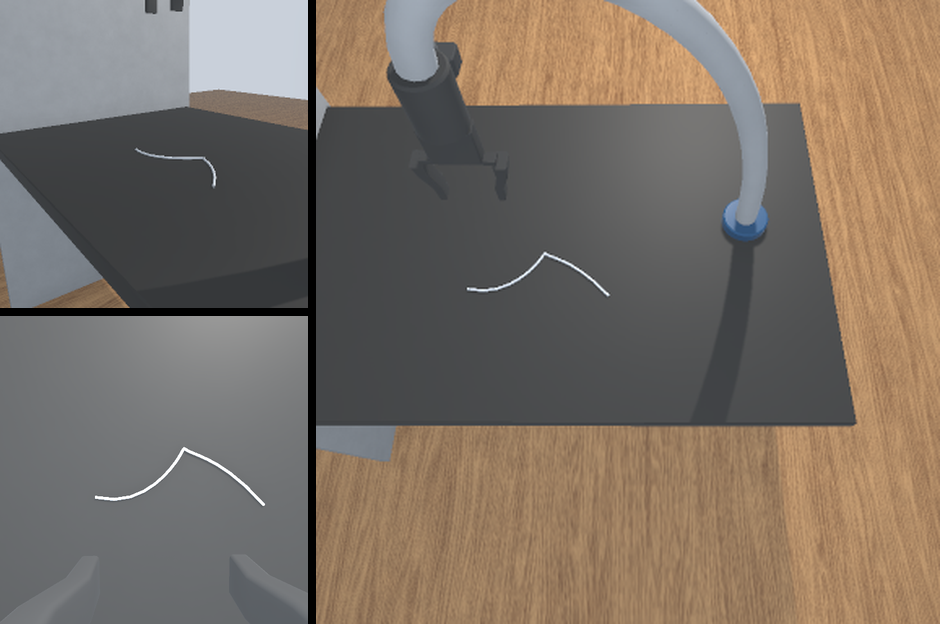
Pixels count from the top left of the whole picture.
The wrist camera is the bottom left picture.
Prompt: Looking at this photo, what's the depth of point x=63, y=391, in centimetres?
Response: The depth is 42 cm.

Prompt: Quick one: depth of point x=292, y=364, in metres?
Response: Estimated at 0.41 m.

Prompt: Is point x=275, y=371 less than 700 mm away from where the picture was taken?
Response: yes

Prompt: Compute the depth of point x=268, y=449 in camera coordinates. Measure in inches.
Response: Looks like 17 in.

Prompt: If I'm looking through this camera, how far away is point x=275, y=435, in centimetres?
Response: Roughly 42 cm.

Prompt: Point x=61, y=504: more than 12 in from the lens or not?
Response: yes

